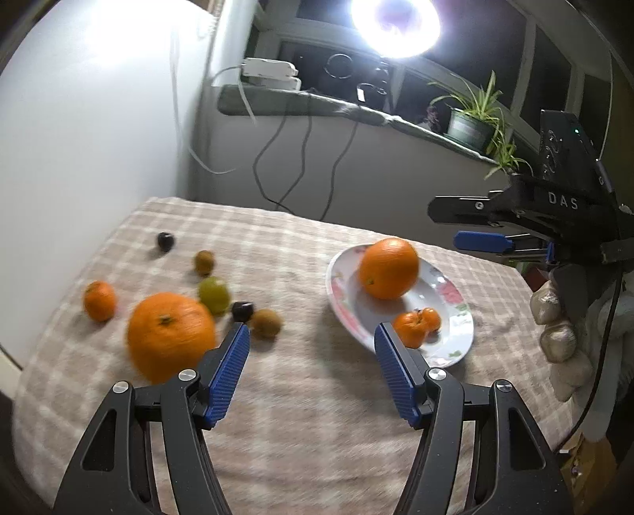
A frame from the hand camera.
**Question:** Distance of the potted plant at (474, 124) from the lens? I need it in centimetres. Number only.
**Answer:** 52.2

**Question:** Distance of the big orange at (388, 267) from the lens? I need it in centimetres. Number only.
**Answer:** 23.4

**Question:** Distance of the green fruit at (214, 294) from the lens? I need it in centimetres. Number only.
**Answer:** 20.6

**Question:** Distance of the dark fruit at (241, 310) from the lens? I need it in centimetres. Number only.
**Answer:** 20.5

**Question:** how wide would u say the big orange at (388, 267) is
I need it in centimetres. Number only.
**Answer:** 6.8

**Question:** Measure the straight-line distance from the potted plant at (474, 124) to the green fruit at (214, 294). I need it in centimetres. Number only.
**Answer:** 79.8

